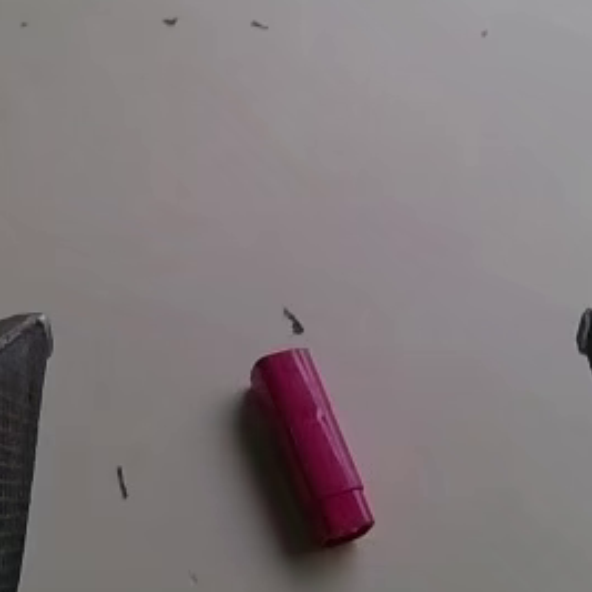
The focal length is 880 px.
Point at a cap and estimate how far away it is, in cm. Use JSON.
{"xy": [309, 446], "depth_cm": 14.5}
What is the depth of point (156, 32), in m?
0.212
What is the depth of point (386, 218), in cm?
18.4
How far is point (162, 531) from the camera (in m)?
0.143
